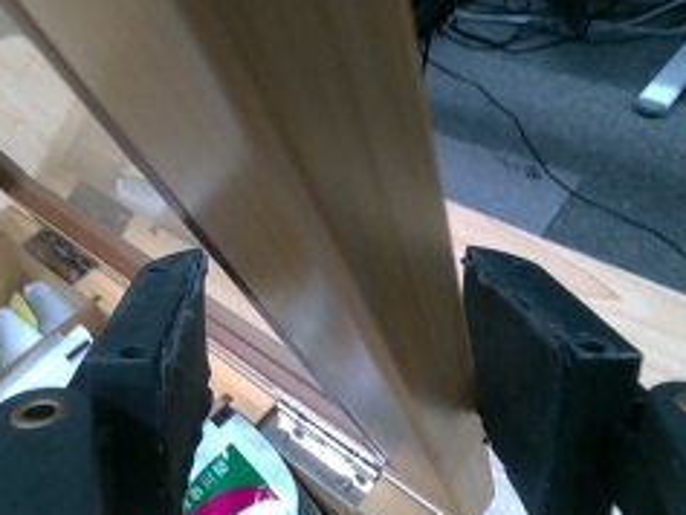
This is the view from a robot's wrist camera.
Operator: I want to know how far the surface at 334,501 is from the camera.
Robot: The surface at 334,501 is at a depth of 18.0 cm.
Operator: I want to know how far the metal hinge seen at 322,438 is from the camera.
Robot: The metal hinge seen at 322,438 is at a depth of 18.7 cm.
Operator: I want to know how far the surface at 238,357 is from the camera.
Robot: The surface at 238,357 is at a depth of 20.4 cm.
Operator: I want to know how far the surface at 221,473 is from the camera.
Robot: The surface at 221,473 is at a depth of 18.7 cm.
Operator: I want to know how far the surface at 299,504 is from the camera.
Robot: The surface at 299,504 is at a depth of 18.3 cm.
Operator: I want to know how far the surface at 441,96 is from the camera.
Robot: The surface at 441,96 is at a depth of 160.4 cm.
